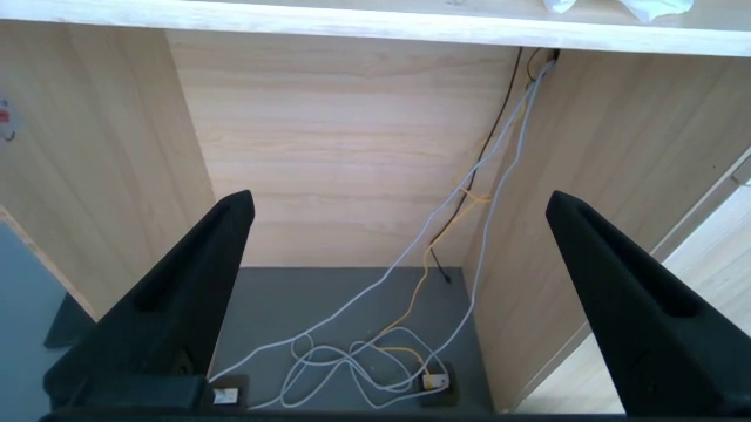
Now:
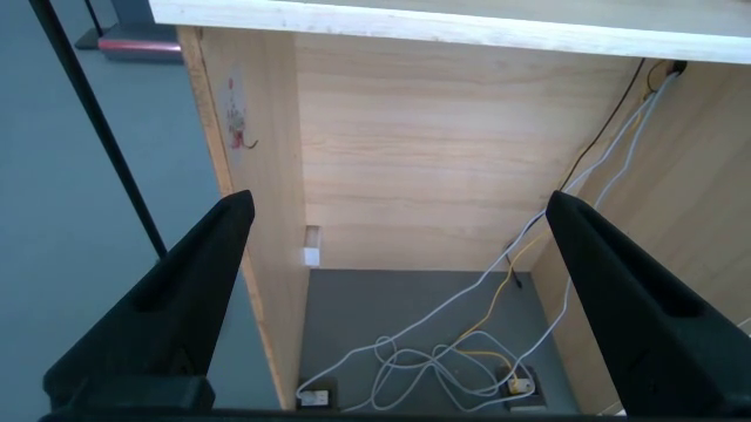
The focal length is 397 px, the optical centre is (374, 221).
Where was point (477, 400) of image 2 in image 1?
[388, 396]
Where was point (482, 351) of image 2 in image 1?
[400, 346]
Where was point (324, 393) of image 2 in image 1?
[234, 391]
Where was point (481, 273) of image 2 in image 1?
[411, 269]
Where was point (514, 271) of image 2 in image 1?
[441, 266]
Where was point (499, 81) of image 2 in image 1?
[382, 73]
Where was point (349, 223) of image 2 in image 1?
[265, 219]
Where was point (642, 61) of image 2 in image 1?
[520, 50]
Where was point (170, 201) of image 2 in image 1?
hidden
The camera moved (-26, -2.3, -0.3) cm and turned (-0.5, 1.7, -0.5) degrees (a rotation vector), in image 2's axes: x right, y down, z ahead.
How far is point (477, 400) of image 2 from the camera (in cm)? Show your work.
In image 1: (388, 396)
Lens distortion: small
With the camera's turn undone = (388, 396) rotated by (0.5, -1.7, 0.5) degrees = (375, 392)
Disparity in x = 375 - 477 = -102 px
Pixels from centre = 375 - 374 = 1 px
Depth = (focal length * move right - pixels from centre * move ahead) / disparity = (397 * (-26) - 1 * (-0.3)) / (-102) = (-10322 - (-0.3)) / (-102) = -10321.7 / (-102) = 101.2 cm
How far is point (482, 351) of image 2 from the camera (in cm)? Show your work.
In image 1: (400, 346)
Lens distortion: small
With the camera's turn undone = (400, 346) rotated by (0.5, -1.7, 0.5) degrees = (387, 342)
Disparity in x = 387 - 482 = -95 px
Pixels from centre = 387 - 374 = 13 px
Depth = (focal length * move right - pixels from centre * move ahead) / disparity = (397 * (-26) - 13 * (-0.3)) / (-95) = (-10322 - (-3.9)) / (-95) = -10318.1 / (-95) = 108.6 cm
